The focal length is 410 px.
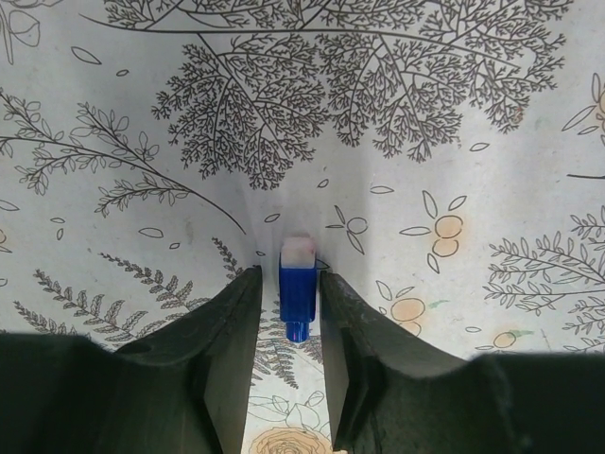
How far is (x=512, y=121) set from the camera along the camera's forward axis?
12.6 cm

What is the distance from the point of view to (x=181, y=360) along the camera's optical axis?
0.223 ft

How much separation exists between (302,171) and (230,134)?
0.085 feet

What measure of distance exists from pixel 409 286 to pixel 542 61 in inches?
3.26

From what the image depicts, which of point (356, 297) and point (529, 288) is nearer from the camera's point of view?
point (356, 297)

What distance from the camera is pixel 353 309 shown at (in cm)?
10.3

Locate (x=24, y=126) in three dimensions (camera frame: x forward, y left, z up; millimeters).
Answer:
(127, 89, 32)

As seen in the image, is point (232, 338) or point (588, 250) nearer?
point (232, 338)

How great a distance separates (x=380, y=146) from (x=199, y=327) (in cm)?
7.8

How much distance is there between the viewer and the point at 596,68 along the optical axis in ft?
0.39

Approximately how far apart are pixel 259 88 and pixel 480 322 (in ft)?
0.39

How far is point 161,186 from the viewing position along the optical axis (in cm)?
13.6

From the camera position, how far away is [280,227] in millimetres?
142

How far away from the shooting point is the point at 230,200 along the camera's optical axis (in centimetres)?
13.8

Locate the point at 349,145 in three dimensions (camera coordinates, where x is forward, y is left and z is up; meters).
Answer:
(0.129, -0.015, 0.026)

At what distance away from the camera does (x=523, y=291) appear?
0.500 ft

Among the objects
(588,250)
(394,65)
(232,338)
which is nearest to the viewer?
(232,338)

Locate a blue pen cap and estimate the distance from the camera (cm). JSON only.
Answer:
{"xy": [298, 295], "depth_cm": 14.6}
